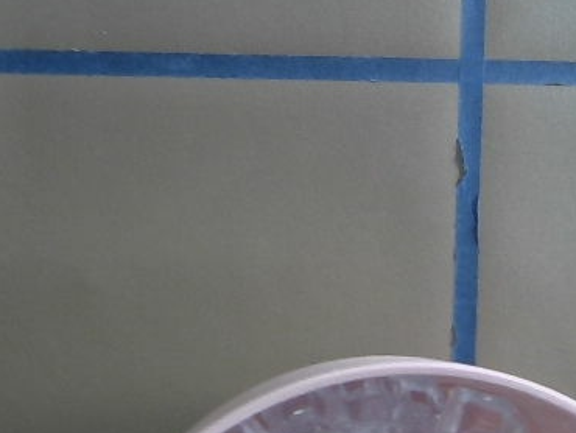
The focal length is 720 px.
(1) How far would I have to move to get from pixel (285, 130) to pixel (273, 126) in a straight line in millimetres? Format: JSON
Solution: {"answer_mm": 5}
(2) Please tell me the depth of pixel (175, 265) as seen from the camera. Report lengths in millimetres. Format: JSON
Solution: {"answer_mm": 296}
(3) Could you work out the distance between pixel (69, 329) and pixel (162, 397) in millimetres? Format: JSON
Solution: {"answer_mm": 48}
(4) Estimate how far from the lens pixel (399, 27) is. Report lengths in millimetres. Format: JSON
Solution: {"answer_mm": 299}
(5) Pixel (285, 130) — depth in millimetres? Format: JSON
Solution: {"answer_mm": 298}
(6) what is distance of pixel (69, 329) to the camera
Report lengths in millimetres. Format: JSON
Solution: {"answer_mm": 294}
